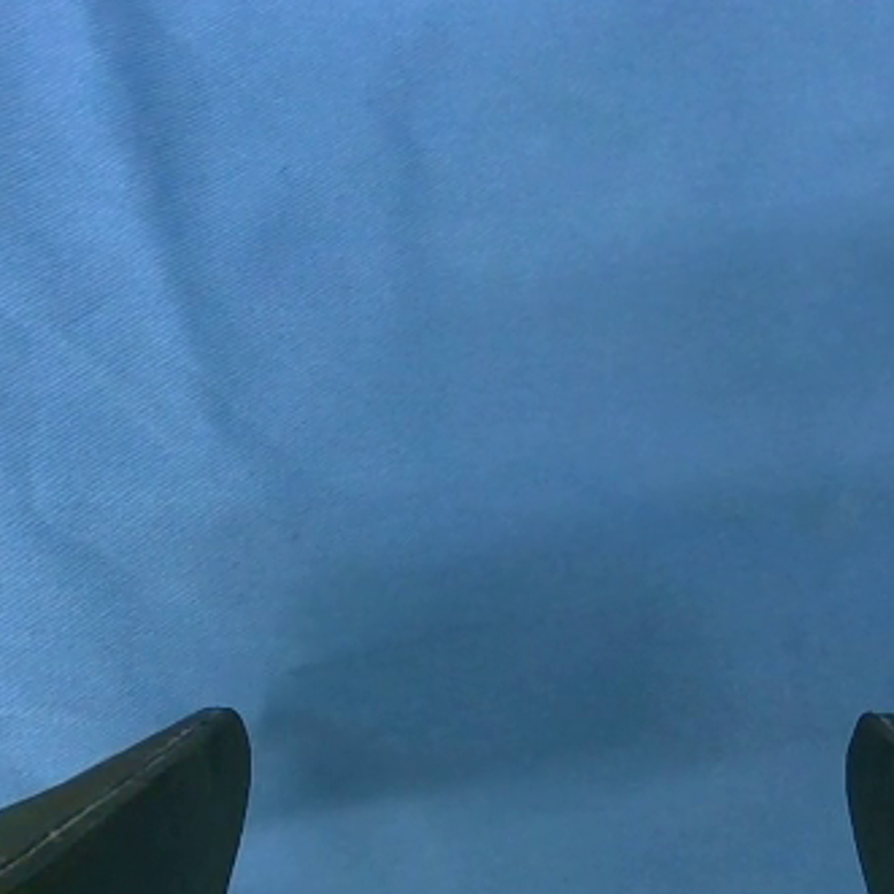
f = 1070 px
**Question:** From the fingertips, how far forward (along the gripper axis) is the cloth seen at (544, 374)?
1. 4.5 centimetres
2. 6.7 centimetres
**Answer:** 2

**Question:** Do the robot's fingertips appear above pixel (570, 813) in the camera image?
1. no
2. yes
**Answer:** 2

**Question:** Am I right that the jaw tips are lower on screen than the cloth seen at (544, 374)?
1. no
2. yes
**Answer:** 2

